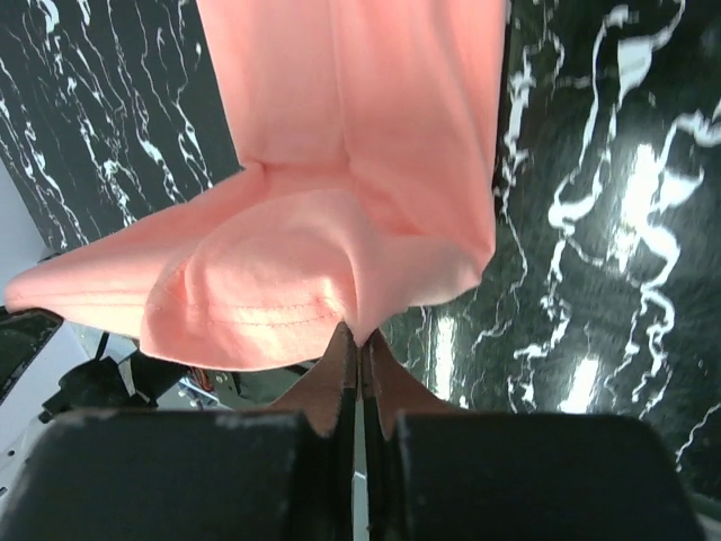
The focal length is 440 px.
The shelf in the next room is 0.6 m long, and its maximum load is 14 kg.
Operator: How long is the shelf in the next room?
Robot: The shelf in the next room is 0.6 m long.
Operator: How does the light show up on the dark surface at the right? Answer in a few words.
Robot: As bright, glossy reflections
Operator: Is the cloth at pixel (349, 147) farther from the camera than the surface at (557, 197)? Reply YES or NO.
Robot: YES
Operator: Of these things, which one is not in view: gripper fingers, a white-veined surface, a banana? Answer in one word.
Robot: Banana
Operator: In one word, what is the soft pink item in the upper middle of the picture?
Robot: Cloth
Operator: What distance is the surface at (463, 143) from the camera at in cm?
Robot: 23.6 cm
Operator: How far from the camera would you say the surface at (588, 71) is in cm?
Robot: 19.8 cm
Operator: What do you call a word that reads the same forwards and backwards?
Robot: A word that reads the same both ways is called a palindrome.
